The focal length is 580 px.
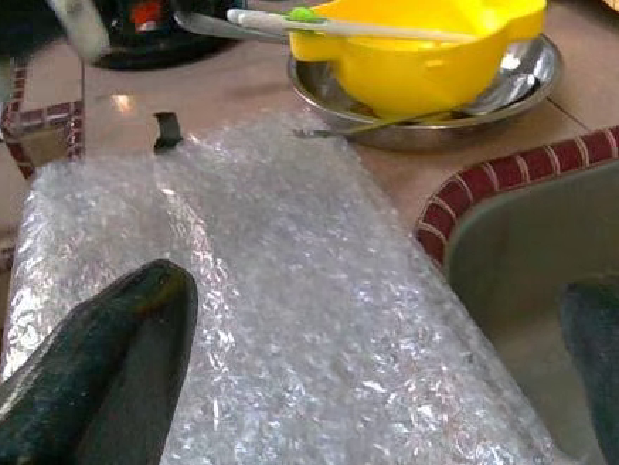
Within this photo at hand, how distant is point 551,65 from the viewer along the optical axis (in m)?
0.329

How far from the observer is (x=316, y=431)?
184 mm

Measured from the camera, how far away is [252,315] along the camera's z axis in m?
0.226

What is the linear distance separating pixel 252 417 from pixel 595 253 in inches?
10.67

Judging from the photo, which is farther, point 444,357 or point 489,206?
point 489,206

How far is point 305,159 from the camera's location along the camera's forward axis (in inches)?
12.11

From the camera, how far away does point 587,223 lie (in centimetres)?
34.2

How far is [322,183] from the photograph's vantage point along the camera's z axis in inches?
11.34

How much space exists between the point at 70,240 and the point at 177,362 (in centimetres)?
21.1

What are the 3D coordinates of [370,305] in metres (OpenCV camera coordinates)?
(0.024, 0.028, 0.221)

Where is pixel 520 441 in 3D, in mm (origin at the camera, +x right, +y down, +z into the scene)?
(65, 64, 170)

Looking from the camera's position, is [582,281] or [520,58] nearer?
[582,281]

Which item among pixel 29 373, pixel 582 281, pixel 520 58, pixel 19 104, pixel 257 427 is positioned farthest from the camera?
pixel 19 104

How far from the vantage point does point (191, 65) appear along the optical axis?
446mm

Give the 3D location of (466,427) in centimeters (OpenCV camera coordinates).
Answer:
(5.0, 6.2, 17.6)

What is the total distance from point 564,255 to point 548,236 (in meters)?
0.027

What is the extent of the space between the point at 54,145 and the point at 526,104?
318 mm

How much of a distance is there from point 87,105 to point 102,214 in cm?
16.1

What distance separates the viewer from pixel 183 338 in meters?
0.095

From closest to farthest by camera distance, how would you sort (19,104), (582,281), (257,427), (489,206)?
(582,281)
(257,427)
(489,206)
(19,104)

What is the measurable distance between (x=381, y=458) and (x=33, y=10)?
0.181 m

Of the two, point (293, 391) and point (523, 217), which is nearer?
point (293, 391)

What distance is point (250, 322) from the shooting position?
0.733 ft
